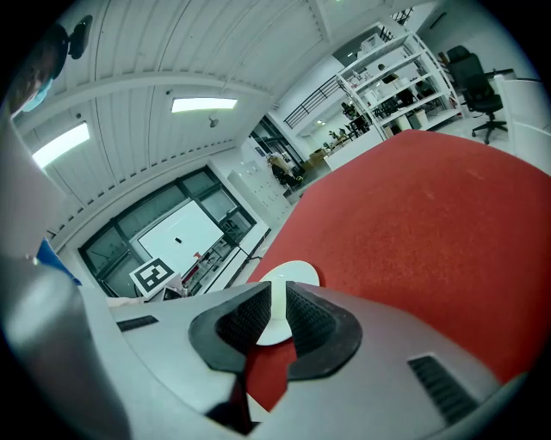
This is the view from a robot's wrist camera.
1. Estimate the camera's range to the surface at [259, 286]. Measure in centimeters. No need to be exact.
10 centimeters.
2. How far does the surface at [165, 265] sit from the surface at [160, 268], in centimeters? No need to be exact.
1 centimeter.
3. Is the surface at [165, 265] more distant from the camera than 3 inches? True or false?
True.
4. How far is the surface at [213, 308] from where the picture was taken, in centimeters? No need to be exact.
6 centimeters.
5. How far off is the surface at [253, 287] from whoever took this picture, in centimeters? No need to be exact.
9 centimeters.
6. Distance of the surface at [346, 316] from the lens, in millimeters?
52 millimeters.
